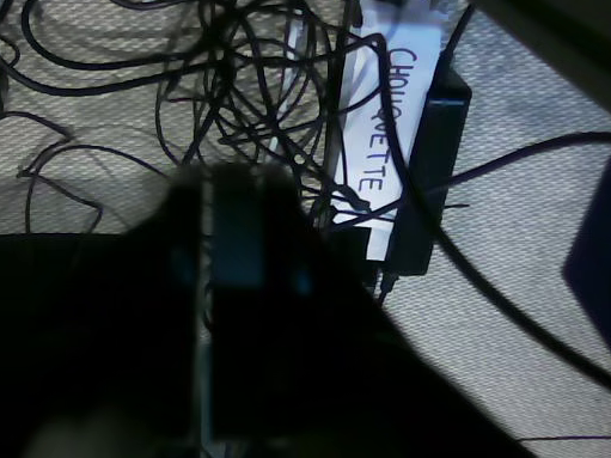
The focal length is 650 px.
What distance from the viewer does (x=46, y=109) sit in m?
0.615

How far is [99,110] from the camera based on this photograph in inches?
24.50

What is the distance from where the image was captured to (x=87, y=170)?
647 millimetres

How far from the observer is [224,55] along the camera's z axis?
0.601 meters

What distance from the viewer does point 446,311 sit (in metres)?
0.794

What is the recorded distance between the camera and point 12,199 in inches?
25.78

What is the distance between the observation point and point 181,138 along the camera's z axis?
641 mm

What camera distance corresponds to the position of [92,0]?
57.5 cm

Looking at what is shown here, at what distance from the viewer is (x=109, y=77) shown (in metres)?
0.607
